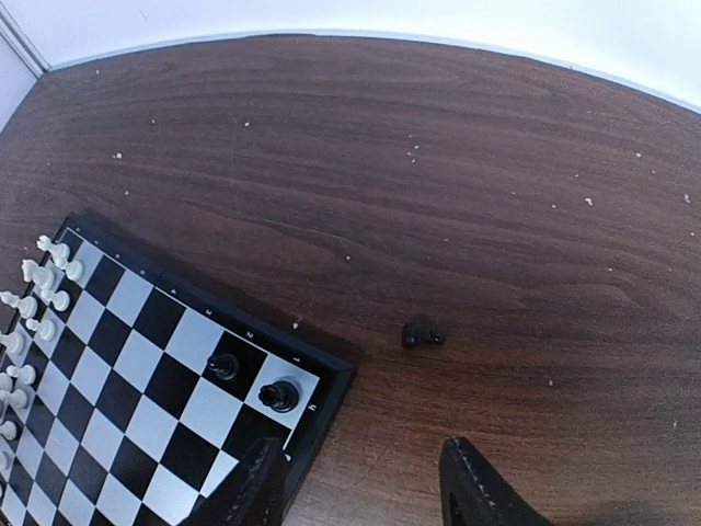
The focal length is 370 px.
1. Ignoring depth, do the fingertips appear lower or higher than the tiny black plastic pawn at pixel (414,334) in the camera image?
lower
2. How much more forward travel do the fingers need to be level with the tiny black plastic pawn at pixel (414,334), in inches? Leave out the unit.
4.5
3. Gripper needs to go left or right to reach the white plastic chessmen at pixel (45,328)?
left
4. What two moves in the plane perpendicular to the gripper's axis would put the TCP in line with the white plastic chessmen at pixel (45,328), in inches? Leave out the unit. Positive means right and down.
(-9.4, 1.8)
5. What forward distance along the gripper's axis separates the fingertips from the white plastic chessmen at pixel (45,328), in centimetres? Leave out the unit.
11.0
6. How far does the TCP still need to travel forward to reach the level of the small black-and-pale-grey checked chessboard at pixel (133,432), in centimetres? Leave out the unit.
6.5
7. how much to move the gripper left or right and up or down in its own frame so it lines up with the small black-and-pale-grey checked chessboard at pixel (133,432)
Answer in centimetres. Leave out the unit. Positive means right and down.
(-14.1, 8.7)
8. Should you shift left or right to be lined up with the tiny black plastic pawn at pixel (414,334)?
right
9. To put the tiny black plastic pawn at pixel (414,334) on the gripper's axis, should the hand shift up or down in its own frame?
down
